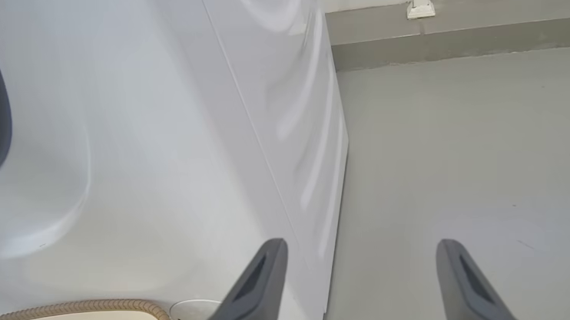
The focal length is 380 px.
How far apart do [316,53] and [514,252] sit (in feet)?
1.161

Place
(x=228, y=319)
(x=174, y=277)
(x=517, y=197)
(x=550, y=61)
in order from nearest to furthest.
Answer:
(x=228, y=319) → (x=174, y=277) → (x=517, y=197) → (x=550, y=61)

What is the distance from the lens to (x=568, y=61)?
0.712m

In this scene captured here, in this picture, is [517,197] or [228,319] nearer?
[228,319]

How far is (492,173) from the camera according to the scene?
1.783ft

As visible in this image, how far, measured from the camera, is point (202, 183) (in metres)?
0.264

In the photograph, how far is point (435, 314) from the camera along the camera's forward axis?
40.5 cm

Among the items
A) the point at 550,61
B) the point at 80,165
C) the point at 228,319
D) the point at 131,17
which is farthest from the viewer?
the point at 550,61

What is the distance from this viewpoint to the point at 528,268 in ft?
1.342

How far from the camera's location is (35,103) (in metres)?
0.273

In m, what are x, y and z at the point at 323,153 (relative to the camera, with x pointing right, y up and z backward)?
(0.048, 0.008, -0.473)

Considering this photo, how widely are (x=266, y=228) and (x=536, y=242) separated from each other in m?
0.367

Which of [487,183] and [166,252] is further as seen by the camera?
[487,183]

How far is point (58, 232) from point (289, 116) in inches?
8.68

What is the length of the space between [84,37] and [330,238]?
1.160 ft

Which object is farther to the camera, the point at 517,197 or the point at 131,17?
the point at 517,197

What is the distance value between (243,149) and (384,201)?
1.158ft

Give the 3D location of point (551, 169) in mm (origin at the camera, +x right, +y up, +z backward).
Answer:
(402, -13, -512)

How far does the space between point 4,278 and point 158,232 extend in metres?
0.222

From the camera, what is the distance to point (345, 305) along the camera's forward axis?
1.474ft

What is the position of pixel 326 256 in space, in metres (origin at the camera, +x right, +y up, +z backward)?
(0.050, -0.118, -0.452)

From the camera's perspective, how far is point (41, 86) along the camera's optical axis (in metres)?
0.261

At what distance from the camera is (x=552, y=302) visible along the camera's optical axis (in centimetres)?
36.9
